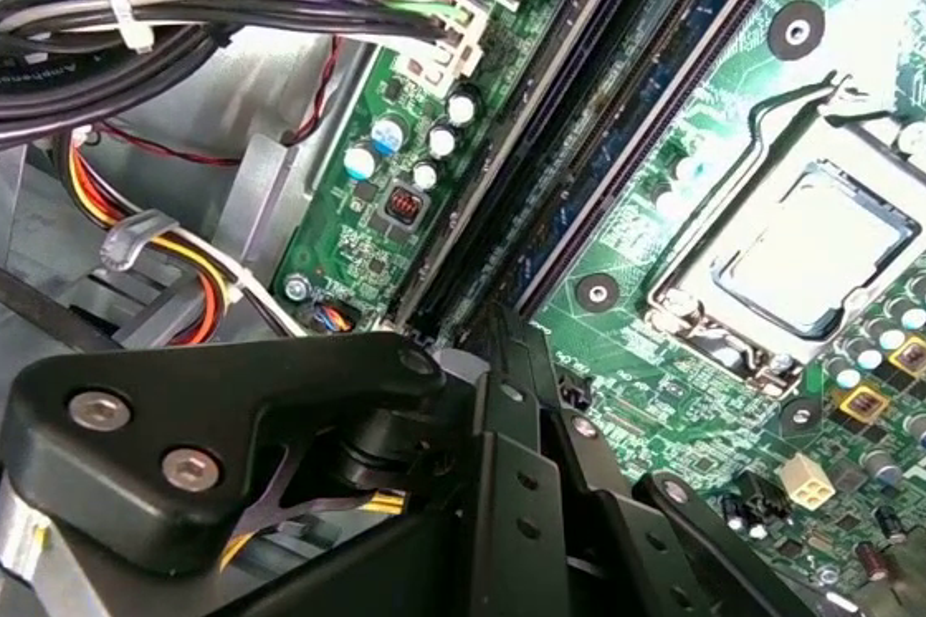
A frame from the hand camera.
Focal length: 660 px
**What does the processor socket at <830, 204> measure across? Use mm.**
Around 52 mm across.

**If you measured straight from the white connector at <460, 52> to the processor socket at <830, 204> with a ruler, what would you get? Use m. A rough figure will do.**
Roughly 0.10 m.

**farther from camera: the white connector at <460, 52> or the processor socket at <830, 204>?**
The processor socket is the farther one.

